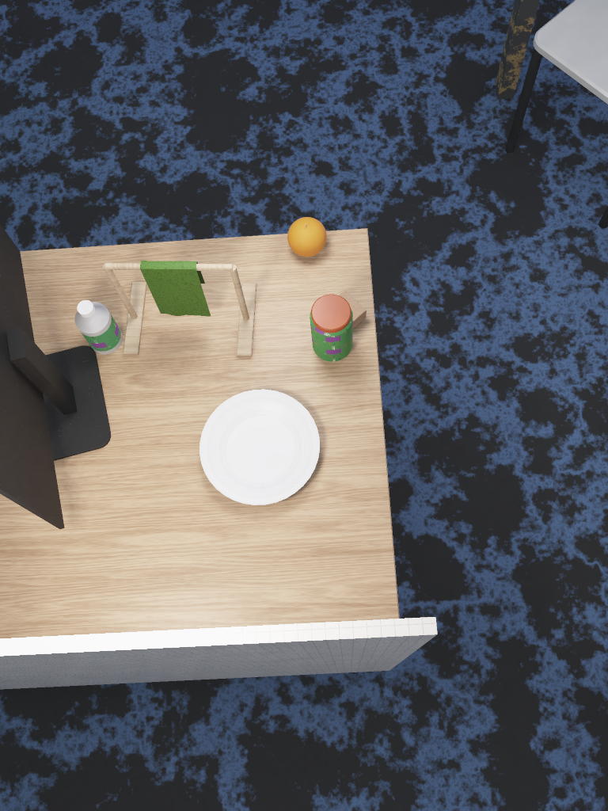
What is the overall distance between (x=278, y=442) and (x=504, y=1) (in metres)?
2.04

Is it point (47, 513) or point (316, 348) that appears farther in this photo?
point (316, 348)

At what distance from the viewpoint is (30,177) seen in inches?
103.98

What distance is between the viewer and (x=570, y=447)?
2246mm

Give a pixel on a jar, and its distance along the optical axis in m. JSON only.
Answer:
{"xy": [332, 327], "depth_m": 1.471}

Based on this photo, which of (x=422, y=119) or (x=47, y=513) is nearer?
(x=47, y=513)

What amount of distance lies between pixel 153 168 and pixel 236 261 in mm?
1101

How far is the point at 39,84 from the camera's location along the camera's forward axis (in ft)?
9.08

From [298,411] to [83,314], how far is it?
1.429 ft

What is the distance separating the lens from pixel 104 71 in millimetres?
2773

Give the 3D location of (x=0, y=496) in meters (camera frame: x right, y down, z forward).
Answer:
(-0.573, 0.173, 1.546)

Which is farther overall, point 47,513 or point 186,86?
point 186,86

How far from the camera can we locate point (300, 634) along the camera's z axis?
0.96 meters

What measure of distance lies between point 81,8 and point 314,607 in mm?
2396

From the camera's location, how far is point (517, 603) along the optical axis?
83.22 inches

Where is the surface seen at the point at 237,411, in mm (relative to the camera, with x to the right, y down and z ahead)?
(-126, 11, 1567)

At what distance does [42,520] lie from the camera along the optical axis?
1.53 metres

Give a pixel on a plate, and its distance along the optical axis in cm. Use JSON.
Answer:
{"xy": [260, 447], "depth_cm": 154.9}

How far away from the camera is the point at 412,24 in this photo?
2.77m
